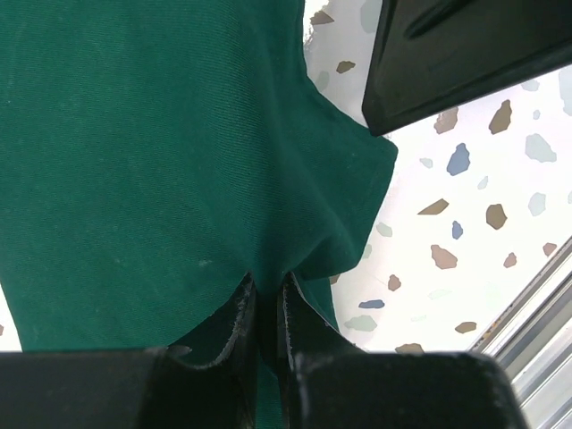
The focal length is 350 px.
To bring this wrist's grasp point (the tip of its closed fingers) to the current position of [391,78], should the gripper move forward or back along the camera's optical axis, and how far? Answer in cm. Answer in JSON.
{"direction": "back", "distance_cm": 4.0}

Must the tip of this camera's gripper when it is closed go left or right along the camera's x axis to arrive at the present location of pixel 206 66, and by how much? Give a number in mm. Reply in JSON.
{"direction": "left", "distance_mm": 25}

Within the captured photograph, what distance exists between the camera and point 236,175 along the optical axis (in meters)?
0.132

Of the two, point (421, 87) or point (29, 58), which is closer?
point (421, 87)

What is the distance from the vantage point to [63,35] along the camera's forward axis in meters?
0.169

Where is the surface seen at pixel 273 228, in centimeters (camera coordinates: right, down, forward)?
(-0.7, 0.4, 13.5)

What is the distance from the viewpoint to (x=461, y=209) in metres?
0.209

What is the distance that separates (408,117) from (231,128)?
6.4 cm

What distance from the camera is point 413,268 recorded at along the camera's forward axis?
0.218m

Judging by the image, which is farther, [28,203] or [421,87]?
[28,203]

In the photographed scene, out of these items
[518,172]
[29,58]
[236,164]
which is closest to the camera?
[236,164]

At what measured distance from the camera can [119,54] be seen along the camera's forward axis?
0.165 m

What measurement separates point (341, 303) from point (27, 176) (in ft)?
0.644

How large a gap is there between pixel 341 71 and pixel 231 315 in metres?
0.151

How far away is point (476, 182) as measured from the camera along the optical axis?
20.5cm

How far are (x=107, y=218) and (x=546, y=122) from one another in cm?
25.3

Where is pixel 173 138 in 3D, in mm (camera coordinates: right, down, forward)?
(-58, -39, 172)

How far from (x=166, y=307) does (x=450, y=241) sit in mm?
174

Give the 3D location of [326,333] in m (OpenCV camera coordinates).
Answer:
(0.008, 0.028, 0.083)

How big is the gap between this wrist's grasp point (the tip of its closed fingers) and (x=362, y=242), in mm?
72

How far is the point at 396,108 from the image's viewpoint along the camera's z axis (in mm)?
111

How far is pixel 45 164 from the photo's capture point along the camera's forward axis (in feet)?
0.608

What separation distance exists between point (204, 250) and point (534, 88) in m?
0.204

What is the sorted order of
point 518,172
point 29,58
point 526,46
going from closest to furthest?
1. point 526,46
2. point 29,58
3. point 518,172

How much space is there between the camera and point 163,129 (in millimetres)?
172

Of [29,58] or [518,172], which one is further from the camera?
[518,172]

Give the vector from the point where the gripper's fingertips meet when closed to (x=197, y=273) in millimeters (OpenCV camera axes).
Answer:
(-44, 7, 44)
